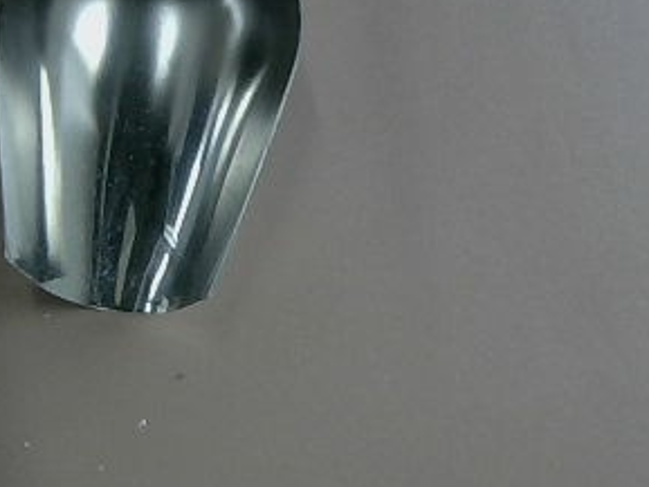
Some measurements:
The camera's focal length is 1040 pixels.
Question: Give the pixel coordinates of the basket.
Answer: no basket in this image

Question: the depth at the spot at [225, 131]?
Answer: approx. 349 mm

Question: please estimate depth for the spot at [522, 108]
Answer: approx. 387 mm

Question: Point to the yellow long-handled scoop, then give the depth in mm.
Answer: yellow long-handled scoop not visible

